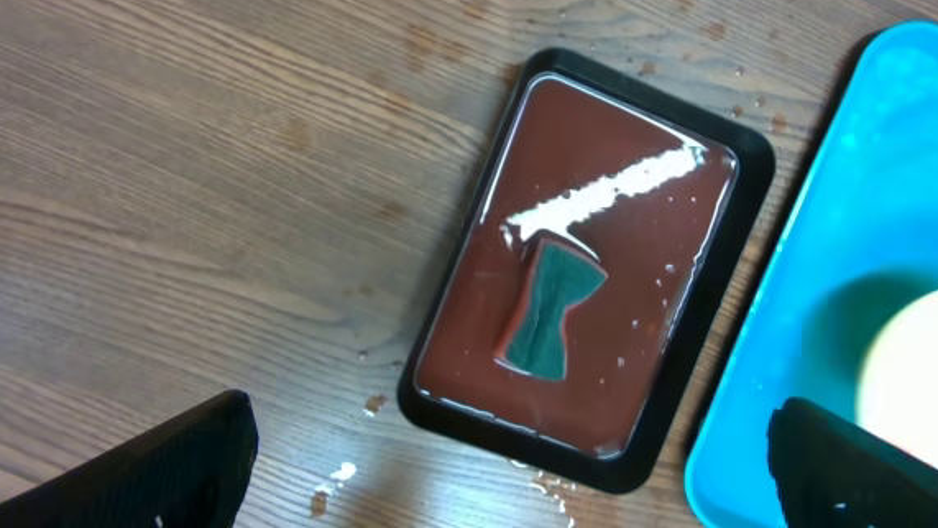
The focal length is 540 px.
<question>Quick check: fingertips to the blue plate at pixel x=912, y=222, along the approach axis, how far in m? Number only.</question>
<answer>0.304</answer>
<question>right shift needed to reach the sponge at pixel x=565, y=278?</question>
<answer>Yep</answer>
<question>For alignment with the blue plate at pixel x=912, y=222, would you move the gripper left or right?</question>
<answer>right</answer>
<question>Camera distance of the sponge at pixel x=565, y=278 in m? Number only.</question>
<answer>0.394</answer>
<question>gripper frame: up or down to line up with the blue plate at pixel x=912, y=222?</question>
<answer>down</answer>
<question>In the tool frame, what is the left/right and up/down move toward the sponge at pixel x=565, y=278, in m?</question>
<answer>right by 0.038 / down by 0.132</answer>
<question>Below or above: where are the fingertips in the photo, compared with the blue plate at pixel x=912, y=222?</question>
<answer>Below</answer>
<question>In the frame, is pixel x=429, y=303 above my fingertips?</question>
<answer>Yep</answer>
